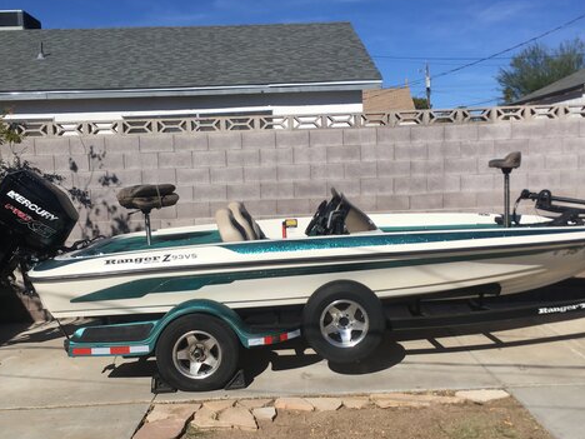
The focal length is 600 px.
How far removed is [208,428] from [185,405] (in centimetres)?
46

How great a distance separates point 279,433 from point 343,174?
399 centimetres

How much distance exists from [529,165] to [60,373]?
5.85m

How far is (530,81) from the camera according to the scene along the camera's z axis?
33563 millimetres

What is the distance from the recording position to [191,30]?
46.8 ft

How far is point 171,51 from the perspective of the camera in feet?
41.9

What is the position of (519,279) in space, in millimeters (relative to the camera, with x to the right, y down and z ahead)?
(2052, 543, 5421)

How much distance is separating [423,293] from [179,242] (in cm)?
236

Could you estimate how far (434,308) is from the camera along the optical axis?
699cm

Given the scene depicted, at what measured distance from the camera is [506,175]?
588cm

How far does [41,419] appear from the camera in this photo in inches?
180

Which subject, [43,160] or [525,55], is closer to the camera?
[43,160]

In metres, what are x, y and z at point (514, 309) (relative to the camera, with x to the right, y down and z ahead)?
(1.97, 0.80, 5.31)

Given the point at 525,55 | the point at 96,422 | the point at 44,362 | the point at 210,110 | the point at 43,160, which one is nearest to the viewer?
the point at 96,422

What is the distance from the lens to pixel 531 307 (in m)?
5.37

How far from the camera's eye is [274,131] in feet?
24.5

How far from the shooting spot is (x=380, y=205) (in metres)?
7.52

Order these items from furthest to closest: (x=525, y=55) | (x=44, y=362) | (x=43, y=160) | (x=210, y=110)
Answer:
(x=525, y=55), (x=210, y=110), (x=43, y=160), (x=44, y=362)

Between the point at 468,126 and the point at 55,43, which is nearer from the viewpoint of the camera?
the point at 468,126

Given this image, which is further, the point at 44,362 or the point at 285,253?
the point at 44,362

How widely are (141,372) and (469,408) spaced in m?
2.97

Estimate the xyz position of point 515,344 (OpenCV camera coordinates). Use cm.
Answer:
(219, 123, 587)

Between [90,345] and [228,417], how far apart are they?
1341 millimetres
